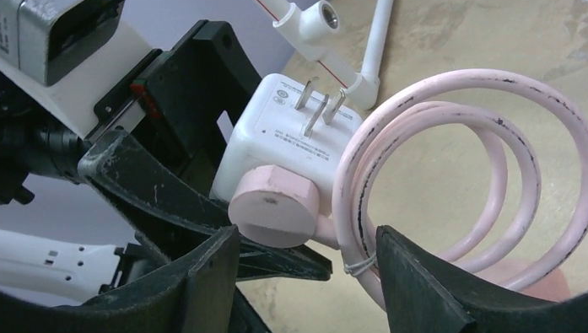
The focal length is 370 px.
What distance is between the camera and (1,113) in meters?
0.192

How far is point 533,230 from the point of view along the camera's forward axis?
275 mm

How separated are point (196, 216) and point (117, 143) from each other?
0.144 ft

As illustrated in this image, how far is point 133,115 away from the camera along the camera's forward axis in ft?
0.564

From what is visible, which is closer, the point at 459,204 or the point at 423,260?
the point at 423,260

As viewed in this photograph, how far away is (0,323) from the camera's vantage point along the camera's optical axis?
3.9 cm

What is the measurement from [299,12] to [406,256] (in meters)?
0.349

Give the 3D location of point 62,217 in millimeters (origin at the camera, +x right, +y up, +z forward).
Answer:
(-407, -91, 662)

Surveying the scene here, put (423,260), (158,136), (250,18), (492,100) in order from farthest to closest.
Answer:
(250,18)
(492,100)
(158,136)
(423,260)

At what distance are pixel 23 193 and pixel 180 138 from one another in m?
0.135

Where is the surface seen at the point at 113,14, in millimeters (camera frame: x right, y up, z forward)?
(-72, 60, 149)

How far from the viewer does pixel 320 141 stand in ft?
0.525

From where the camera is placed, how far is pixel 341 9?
2.360ft

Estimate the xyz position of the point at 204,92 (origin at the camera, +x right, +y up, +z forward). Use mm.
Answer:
(-49, 41, 204)

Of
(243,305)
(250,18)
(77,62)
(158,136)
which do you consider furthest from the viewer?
(250,18)

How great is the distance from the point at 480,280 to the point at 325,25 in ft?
1.138

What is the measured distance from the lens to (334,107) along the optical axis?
16.8cm

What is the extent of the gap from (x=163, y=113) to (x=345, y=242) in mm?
106

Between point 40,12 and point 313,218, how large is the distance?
0.367 ft

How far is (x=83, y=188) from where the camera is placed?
669mm

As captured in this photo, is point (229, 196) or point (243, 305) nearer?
point (229, 196)

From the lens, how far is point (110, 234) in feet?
2.331

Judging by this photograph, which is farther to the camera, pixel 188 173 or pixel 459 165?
pixel 459 165
